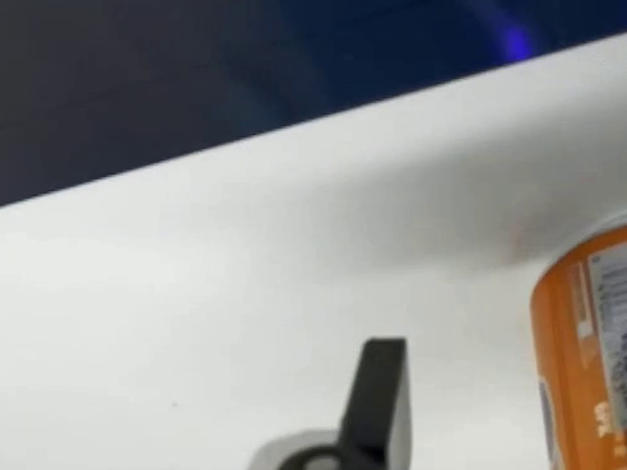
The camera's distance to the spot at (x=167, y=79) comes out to 7.6 in.
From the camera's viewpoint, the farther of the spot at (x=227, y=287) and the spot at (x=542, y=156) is the spot at (x=227, y=287).
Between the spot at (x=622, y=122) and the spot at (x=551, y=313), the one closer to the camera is the spot at (x=622, y=122).
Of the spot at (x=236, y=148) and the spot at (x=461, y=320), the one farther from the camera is the spot at (x=461, y=320).
